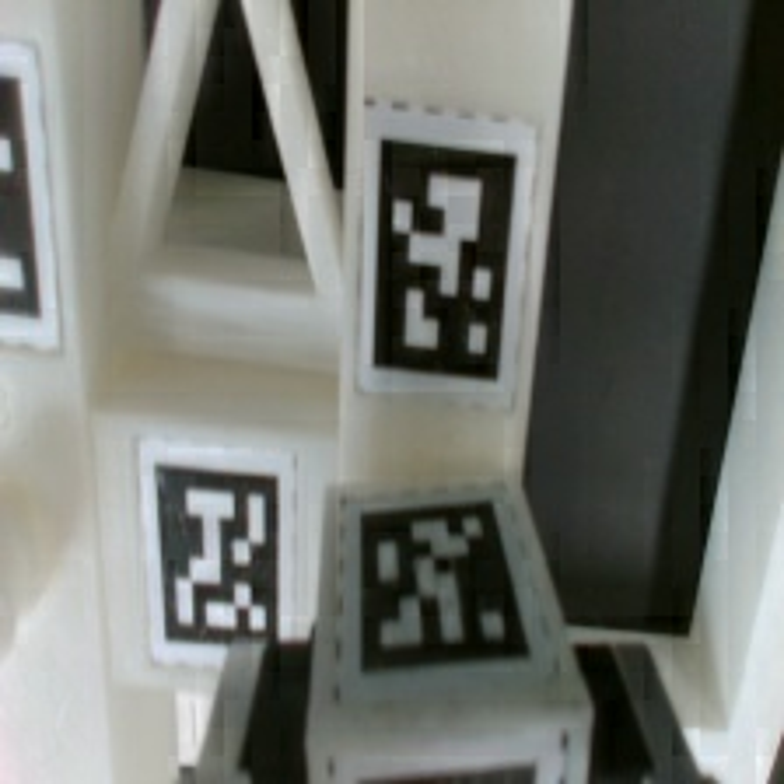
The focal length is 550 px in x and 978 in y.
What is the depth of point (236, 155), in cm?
17.7
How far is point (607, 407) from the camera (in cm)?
19.8
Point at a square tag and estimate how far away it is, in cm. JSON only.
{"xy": [446, 197], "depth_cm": 9.3}
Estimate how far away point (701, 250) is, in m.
0.186
